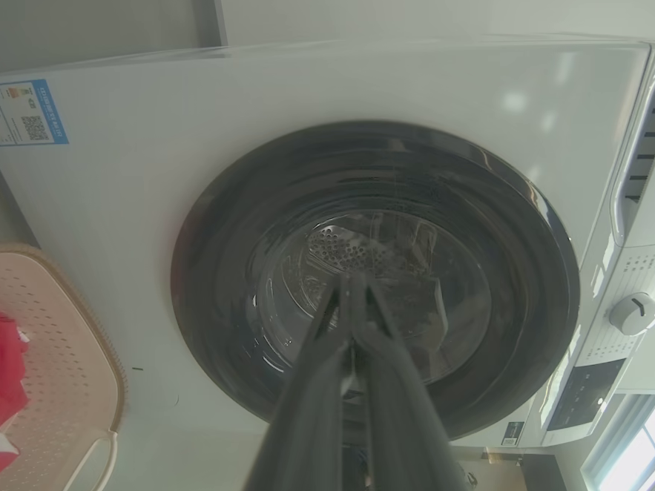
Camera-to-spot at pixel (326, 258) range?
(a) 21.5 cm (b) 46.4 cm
b
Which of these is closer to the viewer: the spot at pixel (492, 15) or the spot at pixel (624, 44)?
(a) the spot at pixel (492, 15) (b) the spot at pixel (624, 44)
b
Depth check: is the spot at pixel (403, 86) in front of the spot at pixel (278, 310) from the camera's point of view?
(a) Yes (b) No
a
